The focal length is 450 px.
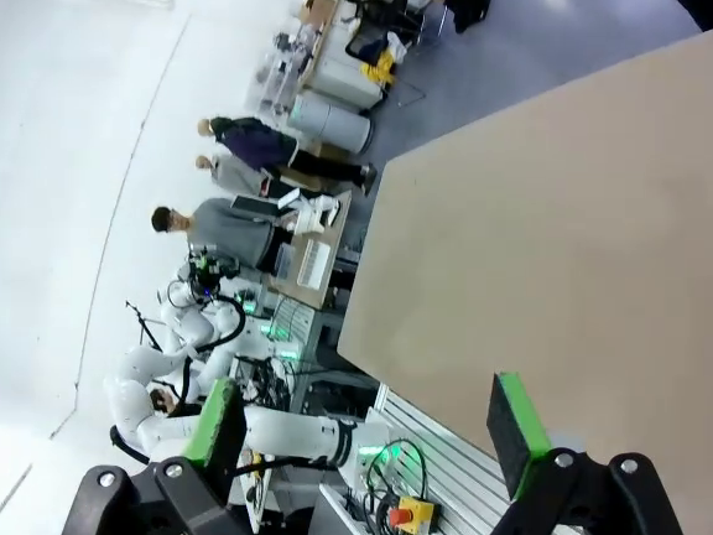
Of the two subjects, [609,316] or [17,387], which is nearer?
[609,316]

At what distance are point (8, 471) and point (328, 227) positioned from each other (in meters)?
3.428

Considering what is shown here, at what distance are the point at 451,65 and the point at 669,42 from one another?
2.128m

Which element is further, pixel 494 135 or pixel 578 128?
pixel 494 135

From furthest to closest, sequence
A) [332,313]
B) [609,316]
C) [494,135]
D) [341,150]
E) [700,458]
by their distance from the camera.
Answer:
1. [341,150]
2. [332,313]
3. [494,135]
4. [609,316]
5. [700,458]

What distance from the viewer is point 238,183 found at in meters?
3.798

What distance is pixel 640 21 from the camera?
1470mm

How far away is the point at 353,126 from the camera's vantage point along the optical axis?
4388 millimetres

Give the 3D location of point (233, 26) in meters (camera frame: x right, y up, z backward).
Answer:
(-1.214, 2.387, -3.885)

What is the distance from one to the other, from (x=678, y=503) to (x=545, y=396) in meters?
0.247

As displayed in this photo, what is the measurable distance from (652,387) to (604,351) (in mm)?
85

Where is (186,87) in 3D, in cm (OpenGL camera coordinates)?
(-159.1, 168.8, -376.0)

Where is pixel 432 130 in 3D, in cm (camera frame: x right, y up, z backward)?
(57.9, 103.5, -325.9)

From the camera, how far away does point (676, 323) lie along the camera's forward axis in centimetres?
39.0

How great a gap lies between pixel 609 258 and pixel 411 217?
619mm

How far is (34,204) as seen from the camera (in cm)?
326.7

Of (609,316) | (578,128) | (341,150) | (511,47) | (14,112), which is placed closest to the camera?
(609,316)

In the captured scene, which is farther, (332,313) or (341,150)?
(341,150)

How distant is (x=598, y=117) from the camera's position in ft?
1.862

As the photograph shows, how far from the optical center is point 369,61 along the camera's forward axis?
158.38 inches

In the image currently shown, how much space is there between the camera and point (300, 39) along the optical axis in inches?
157.57

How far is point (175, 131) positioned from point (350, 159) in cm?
191.1

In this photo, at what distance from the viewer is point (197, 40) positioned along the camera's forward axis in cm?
376.4
